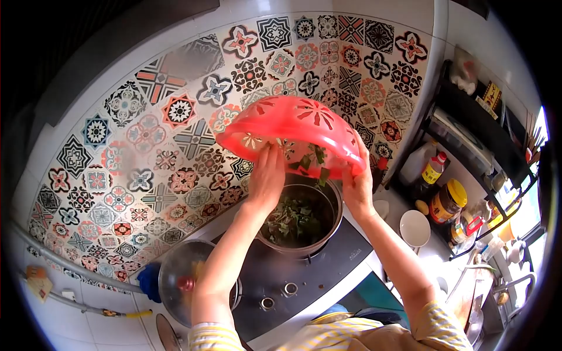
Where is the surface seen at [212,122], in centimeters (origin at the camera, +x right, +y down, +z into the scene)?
(-17.3, -17.2, 44.6)

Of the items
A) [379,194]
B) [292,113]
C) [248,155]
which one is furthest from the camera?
[379,194]

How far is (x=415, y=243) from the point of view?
0.493 meters

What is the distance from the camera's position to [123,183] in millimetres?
370

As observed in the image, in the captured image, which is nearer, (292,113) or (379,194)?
(292,113)

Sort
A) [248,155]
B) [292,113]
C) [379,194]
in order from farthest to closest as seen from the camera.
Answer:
[379,194]
[248,155]
[292,113]

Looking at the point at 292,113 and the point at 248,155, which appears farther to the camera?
the point at 248,155

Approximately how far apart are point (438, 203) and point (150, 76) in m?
0.982

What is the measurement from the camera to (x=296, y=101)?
0.714ft

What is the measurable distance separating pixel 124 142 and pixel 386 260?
0.623m

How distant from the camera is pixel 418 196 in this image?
0.579 meters

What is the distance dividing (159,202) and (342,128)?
0.568 meters

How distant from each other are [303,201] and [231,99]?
0.374m

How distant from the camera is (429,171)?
1.540 feet

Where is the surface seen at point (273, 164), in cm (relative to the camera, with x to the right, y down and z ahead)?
(-0.7, -4.2, 35.9)

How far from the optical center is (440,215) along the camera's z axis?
1.582 ft

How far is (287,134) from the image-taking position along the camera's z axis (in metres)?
0.196

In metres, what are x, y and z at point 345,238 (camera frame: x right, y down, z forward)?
(0.246, 0.190, 0.598)

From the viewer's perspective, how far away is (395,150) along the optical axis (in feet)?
1.728

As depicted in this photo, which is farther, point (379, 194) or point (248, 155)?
point (379, 194)

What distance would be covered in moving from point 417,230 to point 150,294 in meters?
1.123

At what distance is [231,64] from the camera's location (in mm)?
363

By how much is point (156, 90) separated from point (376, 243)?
548mm
